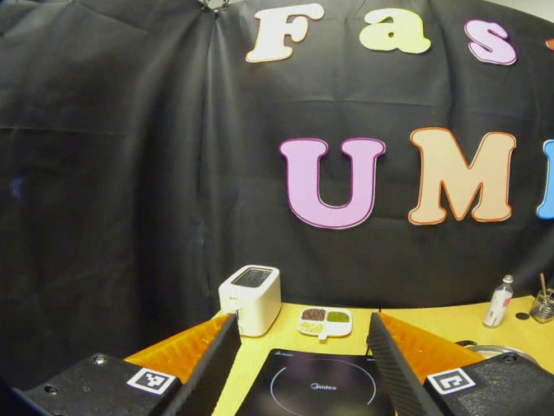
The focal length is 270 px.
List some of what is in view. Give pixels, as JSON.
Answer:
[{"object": "cooktop", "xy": [313, 399]}]

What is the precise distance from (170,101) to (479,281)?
1204 millimetres

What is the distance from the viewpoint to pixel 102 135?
1.769ft

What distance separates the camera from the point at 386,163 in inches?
27.13

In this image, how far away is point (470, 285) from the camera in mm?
644

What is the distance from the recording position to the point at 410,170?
66.7 centimetres

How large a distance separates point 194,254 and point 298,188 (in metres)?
0.450

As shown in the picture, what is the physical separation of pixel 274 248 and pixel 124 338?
22.90 inches

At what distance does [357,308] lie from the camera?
0.772 metres

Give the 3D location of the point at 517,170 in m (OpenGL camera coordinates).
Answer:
(0.720, 0.123, -0.539)

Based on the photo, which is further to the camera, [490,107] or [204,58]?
[204,58]

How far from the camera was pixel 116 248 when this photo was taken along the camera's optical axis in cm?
59.1

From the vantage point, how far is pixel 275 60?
75.7 cm

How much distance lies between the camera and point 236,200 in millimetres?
867

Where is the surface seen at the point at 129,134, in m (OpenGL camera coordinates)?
(-0.415, 0.221, -0.619)

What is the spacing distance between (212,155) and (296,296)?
61.7 cm

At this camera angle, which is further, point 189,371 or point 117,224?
point 117,224

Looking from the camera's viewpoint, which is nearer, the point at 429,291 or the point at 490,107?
the point at 490,107
